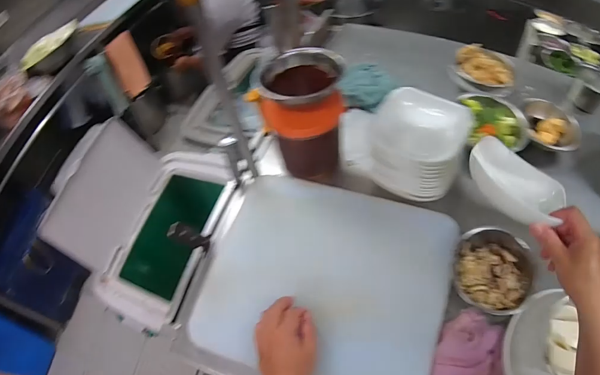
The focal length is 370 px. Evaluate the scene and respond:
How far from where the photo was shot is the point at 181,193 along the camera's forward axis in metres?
1.132

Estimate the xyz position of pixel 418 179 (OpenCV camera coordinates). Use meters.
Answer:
(0.200, -0.017, 0.602)

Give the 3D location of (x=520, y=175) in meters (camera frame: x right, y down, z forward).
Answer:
(0.294, -0.027, 0.435)

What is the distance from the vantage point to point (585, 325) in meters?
0.294

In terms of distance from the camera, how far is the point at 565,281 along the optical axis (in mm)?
315

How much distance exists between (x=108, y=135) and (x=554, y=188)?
1.010m

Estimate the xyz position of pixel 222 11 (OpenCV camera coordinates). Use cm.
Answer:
(-41.6, -89.8, 168.7)

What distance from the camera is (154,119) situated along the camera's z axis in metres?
2.410

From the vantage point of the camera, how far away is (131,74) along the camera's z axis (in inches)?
68.47

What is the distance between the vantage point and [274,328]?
1.599ft

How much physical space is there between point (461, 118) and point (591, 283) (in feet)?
1.137

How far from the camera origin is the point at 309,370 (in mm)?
473

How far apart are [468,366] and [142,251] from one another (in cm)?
100.6

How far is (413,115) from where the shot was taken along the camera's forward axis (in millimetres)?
595

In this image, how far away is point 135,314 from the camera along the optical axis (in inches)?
31.48
